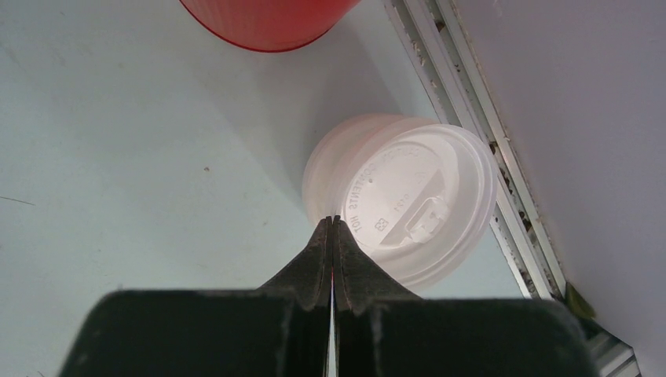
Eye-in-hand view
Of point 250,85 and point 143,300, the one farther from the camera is point 250,85.
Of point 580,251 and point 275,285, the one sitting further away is point 580,251.
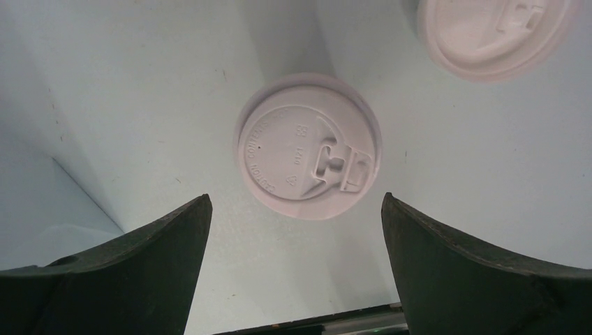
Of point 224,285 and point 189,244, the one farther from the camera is point 224,285.
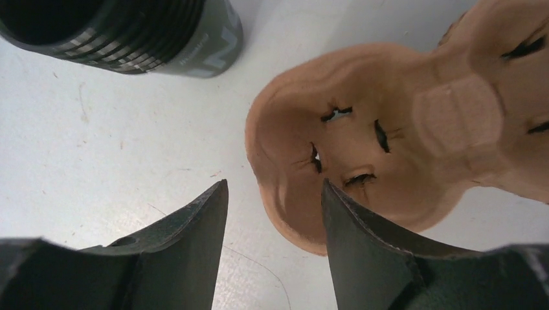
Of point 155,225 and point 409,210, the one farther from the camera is point 409,210.
